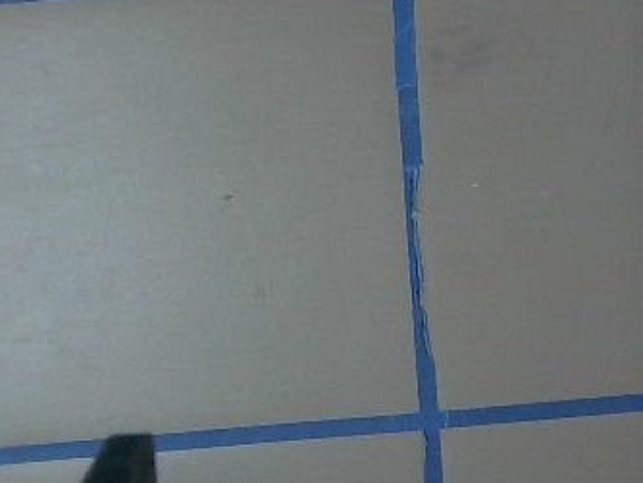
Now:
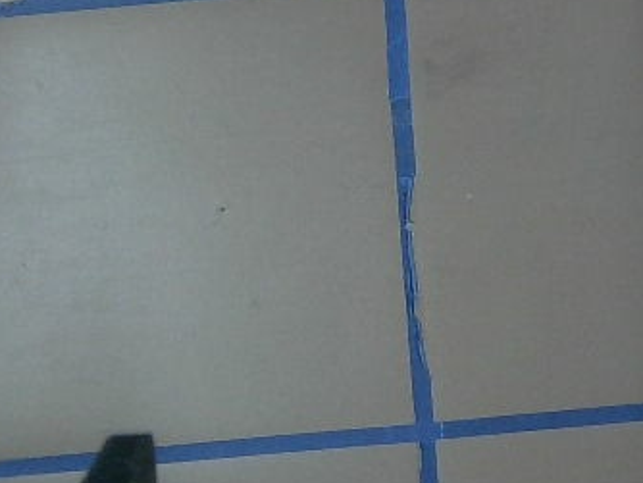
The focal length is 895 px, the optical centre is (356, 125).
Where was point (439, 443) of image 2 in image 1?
[443, 432]
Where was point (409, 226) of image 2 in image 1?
[415, 215]
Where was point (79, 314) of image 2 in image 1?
[85, 301]
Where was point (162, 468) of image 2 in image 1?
[166, 457]
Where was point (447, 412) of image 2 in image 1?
[452, 401]
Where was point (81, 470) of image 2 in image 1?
[84, 463]
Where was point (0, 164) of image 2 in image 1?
[6, 151]
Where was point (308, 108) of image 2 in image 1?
[315, 96]
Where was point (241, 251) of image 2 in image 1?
[247, 239]
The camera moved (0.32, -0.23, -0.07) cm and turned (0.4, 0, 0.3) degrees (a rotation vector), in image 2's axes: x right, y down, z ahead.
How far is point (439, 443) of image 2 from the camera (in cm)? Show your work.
In image 1: (443, 432)
Lens distortion: small
With the camera's turn undone = (443, 432) rotated by (-0.4, 0, -0.3) degrees = (445, 439)
Disparity in x = 445 - 439 = 6 px, too small to triangulate
Estimated depth ≈ 47.4 cm
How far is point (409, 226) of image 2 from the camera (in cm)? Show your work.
In image 1: (415, 215)
Lens distortion: small
With the camera's turn undone = (415, 215) rotated by (-0.4, 0, -0.3) degrees = (416, 221)
Disparity in x = 416 - 409 = 7 px, too small to triangulate
Estimated depth ≈ 45.1 cm
